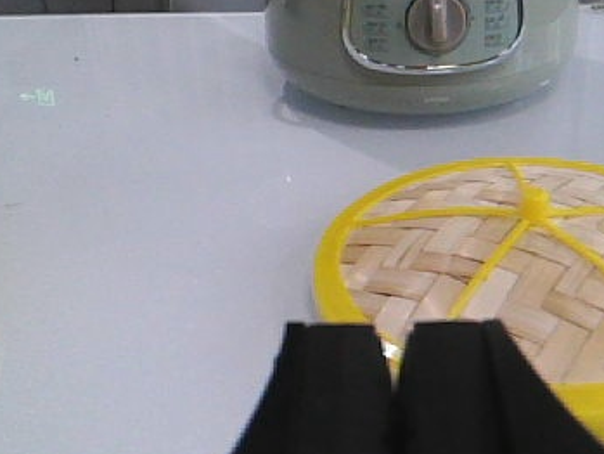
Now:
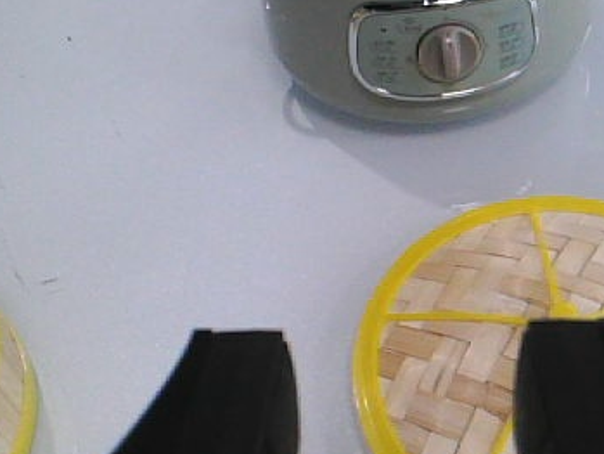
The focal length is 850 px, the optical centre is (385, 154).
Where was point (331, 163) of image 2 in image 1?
[313, 143]
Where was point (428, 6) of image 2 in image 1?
out of view
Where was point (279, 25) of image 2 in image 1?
[278, 12]
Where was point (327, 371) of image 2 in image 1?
[287, 279]
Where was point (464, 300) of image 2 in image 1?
[435, 207]
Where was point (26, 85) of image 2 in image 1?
[27, 85]
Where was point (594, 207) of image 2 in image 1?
[571, 164]
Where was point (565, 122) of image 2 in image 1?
[546, 127]
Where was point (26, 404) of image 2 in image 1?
out of view
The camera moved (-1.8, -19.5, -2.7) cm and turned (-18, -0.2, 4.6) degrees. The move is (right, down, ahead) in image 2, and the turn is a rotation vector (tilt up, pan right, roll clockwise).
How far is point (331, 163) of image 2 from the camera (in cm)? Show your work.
In image 1: (313, 143)
Lens distortion: small
Corrected for the turn = (313, 143) rotated by (18, 0.2, -4.6) degrees = (300, -128)
Shift in y = -128 − 163 = -291 px
Pixels from centre = -128 − 154 = -282 px
Depth = (focal length × move down − pixels from centre × move ahead) ÷ shift = (850 × (-19.5) − (-282) × (-2.7)) ÷ (-291) = (-16575 − 761.4) ÷ (-291) = -17336.4 ÷ (-291) = 59.6 cm
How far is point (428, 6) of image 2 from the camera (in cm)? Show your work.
In image 1: out of view, so can't triangulate
Estimated depth ≈ 51.2 cm
